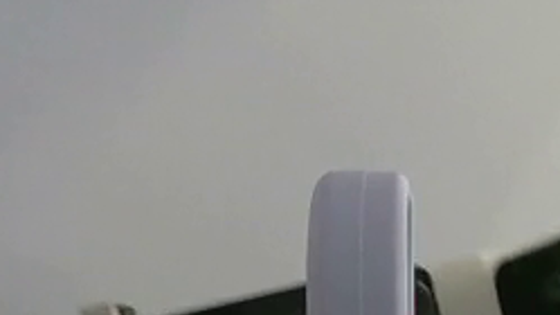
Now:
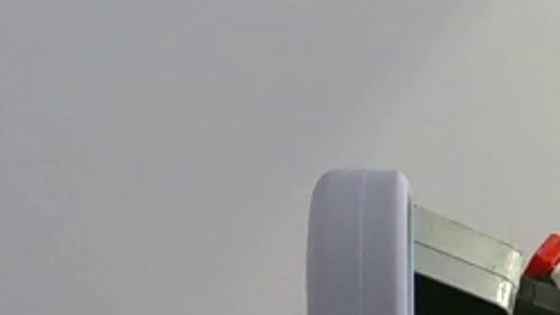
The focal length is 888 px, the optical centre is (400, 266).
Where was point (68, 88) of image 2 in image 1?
out of view
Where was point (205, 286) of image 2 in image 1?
[88, 99]
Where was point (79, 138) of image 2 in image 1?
out of view
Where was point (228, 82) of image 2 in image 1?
out of view
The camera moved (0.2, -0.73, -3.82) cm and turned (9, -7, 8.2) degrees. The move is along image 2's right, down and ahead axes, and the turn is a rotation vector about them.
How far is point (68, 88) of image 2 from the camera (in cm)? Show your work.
In image 1: out of view, so can't triangulate
Estimated depth: about 78.3 cm
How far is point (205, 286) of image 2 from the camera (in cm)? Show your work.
In image 1: (88, 99)
Lens distortion: small
With the camera's turn undone = (88, 99) rotated by (-9, 7, -8.2) degrees = (199, 280)
Parallax in x = 199 - 205 = -6 px, too small to triangulate
Estimated depth: about 83.5 cm
